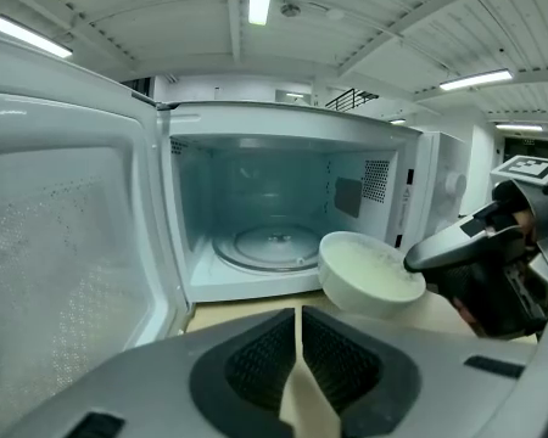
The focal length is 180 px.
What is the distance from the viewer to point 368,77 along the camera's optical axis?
2.923m

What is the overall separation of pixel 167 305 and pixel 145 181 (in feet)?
0.419

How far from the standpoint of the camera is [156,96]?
18.648 ft

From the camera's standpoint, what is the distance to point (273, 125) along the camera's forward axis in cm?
18.2

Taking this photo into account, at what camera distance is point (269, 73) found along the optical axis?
114.28 inches

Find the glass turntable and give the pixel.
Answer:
[268,246]

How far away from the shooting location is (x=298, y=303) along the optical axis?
25.6cm

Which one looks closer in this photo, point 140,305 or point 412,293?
point 412,293

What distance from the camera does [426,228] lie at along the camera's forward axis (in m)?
0.218

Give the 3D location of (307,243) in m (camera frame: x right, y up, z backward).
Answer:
(0.063, -0.048, -0.341)

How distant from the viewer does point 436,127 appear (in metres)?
3.486

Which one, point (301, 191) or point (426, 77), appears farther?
point (426, 77)

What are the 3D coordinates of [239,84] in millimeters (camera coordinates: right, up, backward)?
(-1385, 4879, -5834)

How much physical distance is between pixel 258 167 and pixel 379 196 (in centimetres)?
29.3

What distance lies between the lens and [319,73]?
287.5 centimetres

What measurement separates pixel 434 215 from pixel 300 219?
0.982 feet

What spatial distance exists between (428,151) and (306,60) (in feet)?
12.623
